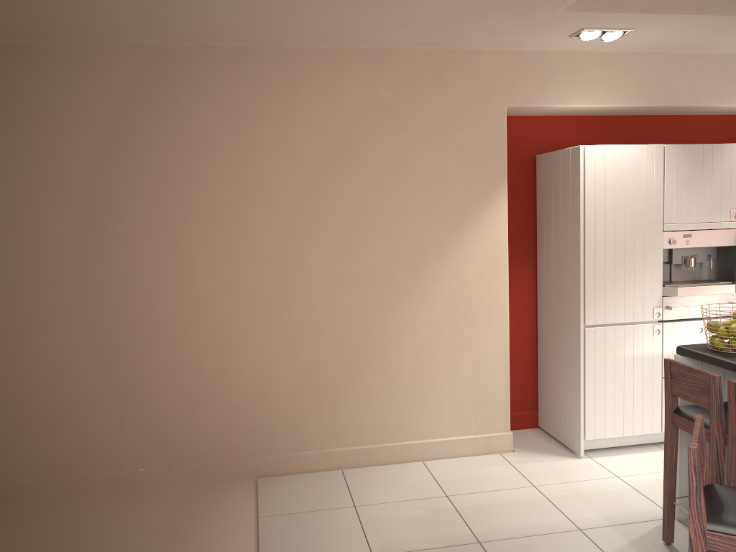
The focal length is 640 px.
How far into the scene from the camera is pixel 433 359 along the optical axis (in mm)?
4717

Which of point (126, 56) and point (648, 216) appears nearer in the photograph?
point (126, 56)

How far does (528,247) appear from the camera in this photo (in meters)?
5.24

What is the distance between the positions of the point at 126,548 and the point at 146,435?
0.90 metres

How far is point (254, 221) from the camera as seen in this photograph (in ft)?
14.5

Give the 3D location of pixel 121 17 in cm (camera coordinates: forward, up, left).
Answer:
(365, 146, 141)

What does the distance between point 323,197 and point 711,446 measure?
2774mm

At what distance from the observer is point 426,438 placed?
4.76m

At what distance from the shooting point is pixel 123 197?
13.9 ft

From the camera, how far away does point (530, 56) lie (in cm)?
466

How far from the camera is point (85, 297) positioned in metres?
4.25

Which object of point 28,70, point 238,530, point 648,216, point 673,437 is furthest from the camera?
point 648,216

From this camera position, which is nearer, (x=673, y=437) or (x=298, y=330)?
(x=673, y=437)

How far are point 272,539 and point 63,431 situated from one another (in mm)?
1701

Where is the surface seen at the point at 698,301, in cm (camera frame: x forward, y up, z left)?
(474, -22, -246)

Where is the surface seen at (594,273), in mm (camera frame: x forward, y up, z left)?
(4562, -9, -1618)

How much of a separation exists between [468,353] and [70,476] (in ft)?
9.52

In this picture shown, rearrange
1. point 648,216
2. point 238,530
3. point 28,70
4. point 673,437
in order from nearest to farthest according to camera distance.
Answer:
point 673,437
point 238,530
point 28,70
point 648,216

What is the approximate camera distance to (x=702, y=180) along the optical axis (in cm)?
466

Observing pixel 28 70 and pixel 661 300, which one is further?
pixel 661 300

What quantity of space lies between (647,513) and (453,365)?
62.4 inches

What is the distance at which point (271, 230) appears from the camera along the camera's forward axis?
443 cm

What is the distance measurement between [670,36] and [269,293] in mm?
3323
